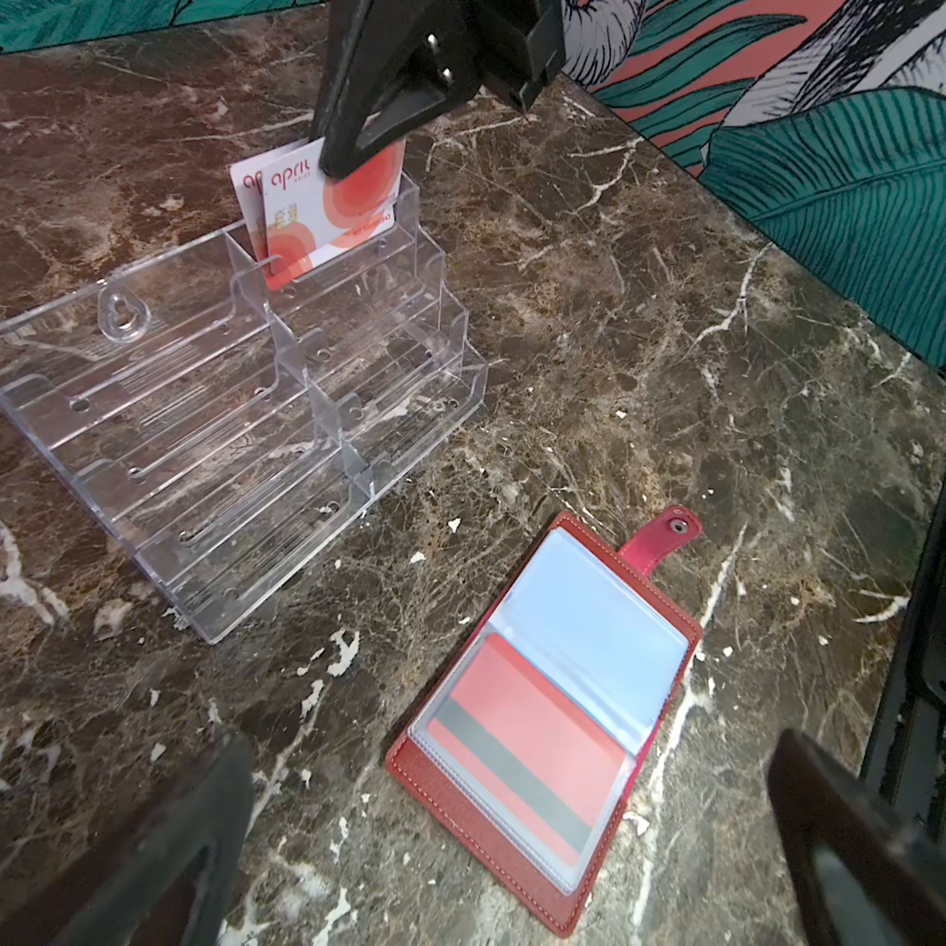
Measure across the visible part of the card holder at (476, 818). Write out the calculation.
Actual size ≈ 10.6 cm
Edges: (459, 653), (653, 737)
Apparent size = sqrt((653 - 459)^2 + (737 - 653)^2) = 211 px
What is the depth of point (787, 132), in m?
0.562
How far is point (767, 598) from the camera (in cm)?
33.9
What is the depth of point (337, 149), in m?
0.221
